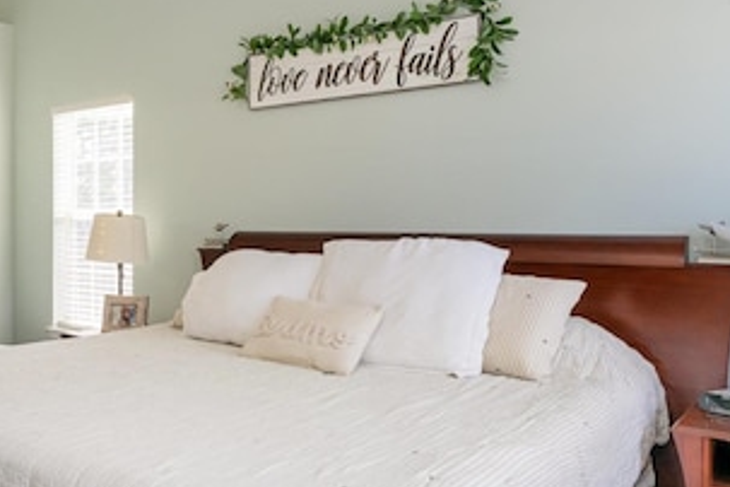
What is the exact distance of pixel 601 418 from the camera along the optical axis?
7.46ft

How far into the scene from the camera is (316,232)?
374 centimetres

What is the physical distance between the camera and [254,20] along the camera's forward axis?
392 cm

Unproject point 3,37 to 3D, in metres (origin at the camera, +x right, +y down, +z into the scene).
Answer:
(-2.48, -1.43, 4.89)

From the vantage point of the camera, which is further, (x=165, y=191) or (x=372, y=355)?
(x=165, y=191)

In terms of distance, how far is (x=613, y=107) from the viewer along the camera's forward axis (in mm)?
3152

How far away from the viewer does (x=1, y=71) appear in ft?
16.0

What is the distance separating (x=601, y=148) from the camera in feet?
10.4

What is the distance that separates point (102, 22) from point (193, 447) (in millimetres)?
3578

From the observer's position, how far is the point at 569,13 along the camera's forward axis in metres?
3.21

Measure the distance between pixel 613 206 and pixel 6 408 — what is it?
2.33m

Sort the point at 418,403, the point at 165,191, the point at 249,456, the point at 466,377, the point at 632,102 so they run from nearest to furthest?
the point at 249,456 < the point at 418,403 < the point at 466,377 < the point at 632,102 < the point at 165,191

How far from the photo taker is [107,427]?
1732 millimetres

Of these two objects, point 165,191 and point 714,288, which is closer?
point 714,288

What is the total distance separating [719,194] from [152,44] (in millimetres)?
2901

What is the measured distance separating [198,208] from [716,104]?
2.44 m

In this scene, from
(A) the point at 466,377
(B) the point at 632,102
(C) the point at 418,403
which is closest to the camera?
(C) the point at 418,403

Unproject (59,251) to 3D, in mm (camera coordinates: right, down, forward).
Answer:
(-2023, 59, 4799)

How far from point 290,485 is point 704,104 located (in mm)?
2261

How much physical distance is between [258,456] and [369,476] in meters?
0.24

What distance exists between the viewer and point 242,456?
1.60 m

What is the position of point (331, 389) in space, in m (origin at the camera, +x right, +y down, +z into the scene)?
(-0.11, 0.43, 2.32)

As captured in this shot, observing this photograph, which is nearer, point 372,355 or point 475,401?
point 475,401
